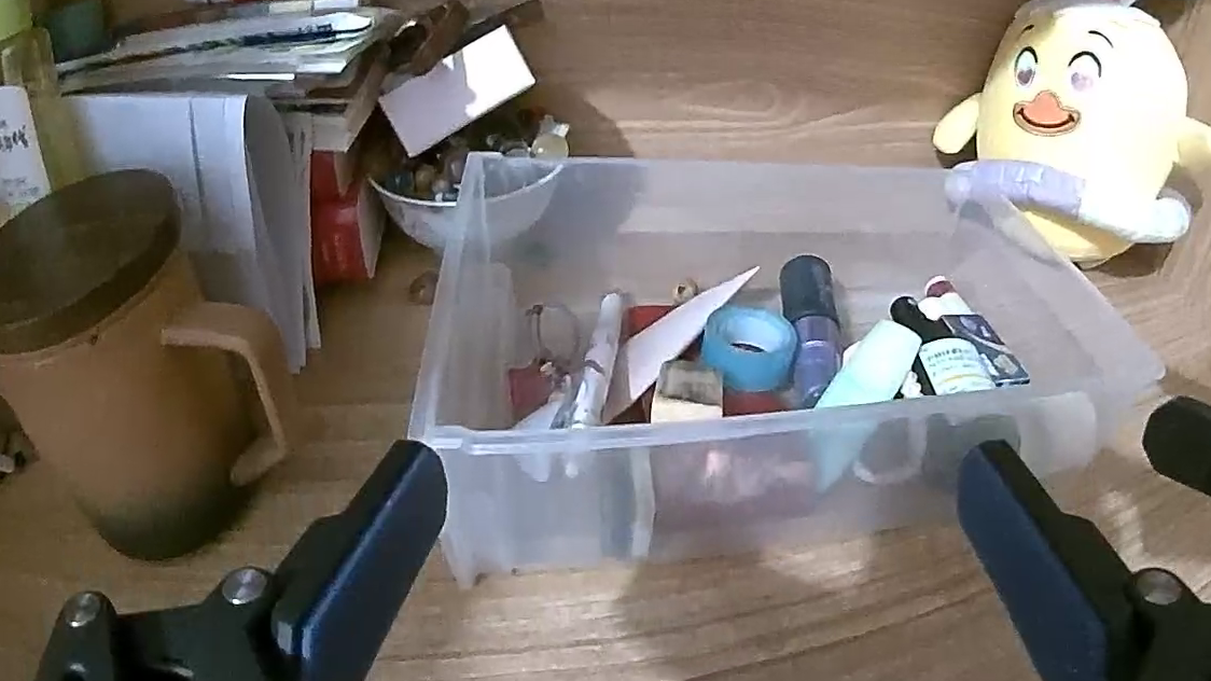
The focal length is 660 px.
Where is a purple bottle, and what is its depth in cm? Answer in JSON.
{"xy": [807, 280], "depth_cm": 31.2}
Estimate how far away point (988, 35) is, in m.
0.444
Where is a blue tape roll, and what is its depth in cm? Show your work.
Location: (747, 343)
Edges: (703, 344), (794, 354)
Size in the image = sqrt((794 - 703)^2 + (354 - 344)^2) = 92 px
Real size ≈ 3.8 cm
Distance = focal length * real size / size in the image = 660 * 3.8 / 92 = 27.3 cm
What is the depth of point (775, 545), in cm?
22.1
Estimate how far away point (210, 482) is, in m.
0.172
